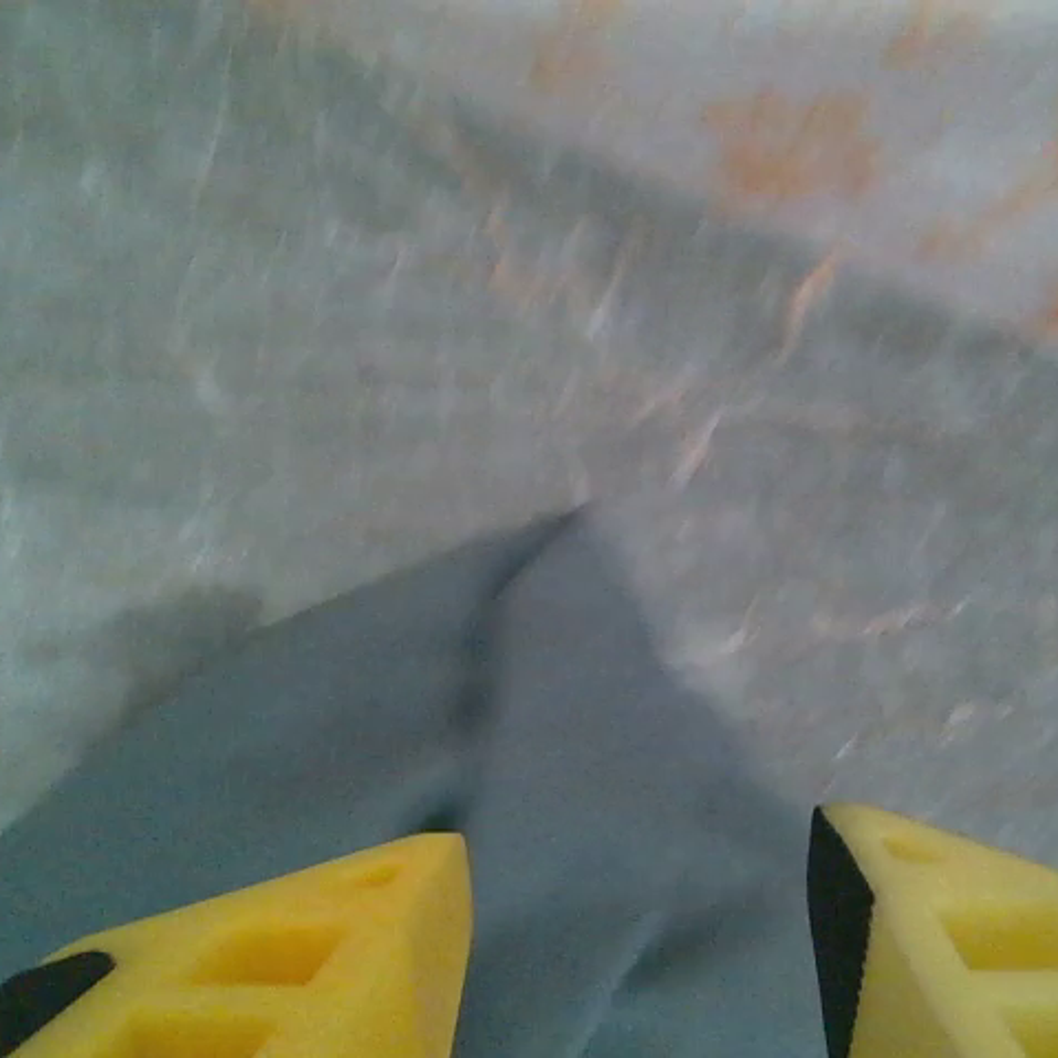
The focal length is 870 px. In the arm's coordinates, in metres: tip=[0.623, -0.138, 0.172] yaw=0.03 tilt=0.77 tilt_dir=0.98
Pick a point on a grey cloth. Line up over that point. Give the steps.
Grey cloth: at (488, 695)
Spot straight below the gripper: (368, 748)
Gap right in the image ≈ 0.031 m
Gap up in the image ≈ 0.013 m
Image right, in the arm's axes = (cos(yaw), sin(yaw)) = (cos(0.03), sin(0.03)) = (1.000, 0.030)
Image up, in the arm's axes = (-sin(yaw), cos(yaw)) = (-0.030, 1.000)
Move = gap right * image right + gap up * image up = 0.031 * (1.000, 0.030) + 0.013 * (-0.030, 1.000) = (0.031, 0.014) m
Goal = tip + move = (0.623, -0.138) + (0.031, 0.014) = (0.654, -0.124) m
Distance to move = sqrt(0.031^2 + 0.014^2) = 0.034 m
Lined up to begin with (within 0.02 m)? 0.034 >= 0.02, so no
